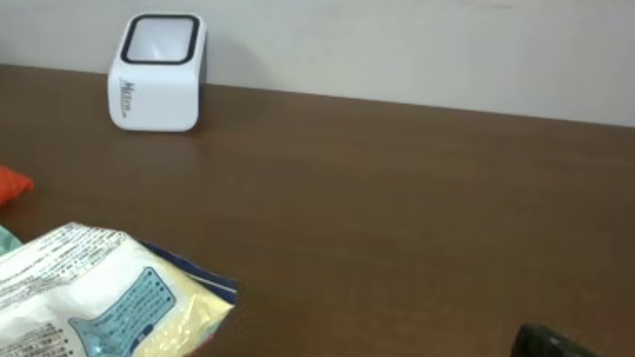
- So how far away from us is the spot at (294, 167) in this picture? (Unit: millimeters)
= 493
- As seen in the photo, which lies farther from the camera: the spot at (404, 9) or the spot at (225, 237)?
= spot at (404, 9)
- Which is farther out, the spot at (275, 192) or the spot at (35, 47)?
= spot at (35, 47)
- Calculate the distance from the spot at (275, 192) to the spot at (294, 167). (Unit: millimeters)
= 46
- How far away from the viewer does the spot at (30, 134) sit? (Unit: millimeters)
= 511
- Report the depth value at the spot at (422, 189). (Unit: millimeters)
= 478
